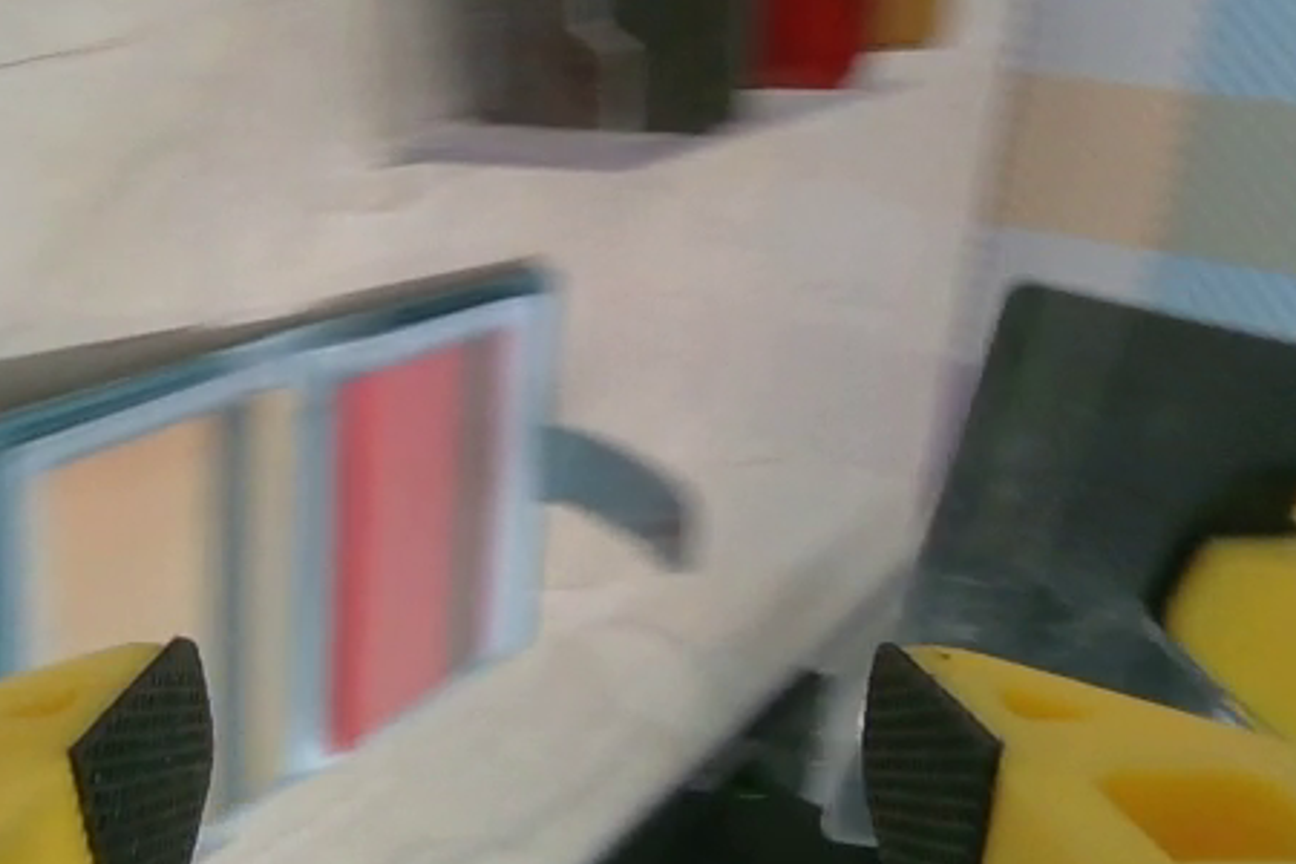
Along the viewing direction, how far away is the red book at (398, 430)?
roughly 24.1 cm
